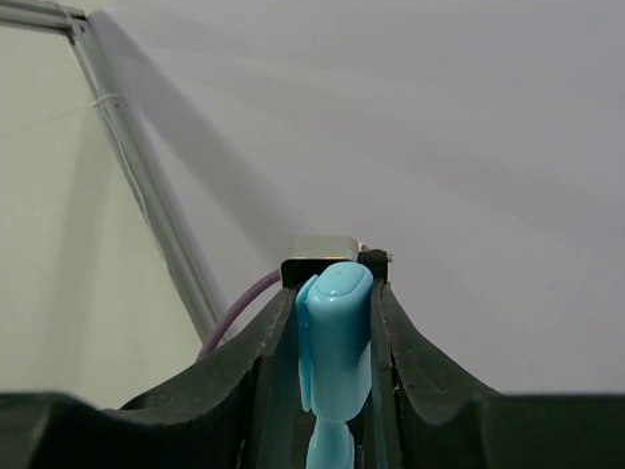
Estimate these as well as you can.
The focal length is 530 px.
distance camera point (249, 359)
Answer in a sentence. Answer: From the viewpoint of this photo, point (249, 359) is 0.093 meters away.
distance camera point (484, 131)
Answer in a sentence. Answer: From the viewpoint of this photo, point (484, 131) is 0.587 meters away.
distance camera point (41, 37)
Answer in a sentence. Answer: From the viewpoint of this photo, point (41, 37) is 0.829 meters away.
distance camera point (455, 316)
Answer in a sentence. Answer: From the viewpoint of this photo, point (455, 316) is 0.652 meters away.
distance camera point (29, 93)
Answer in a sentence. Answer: From the viewpoint of this photo, point (29, 93) is 0.815 meters away.
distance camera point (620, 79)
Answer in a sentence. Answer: From the viewpoint of this photo, point (620, 79) is 0.519 meters away.
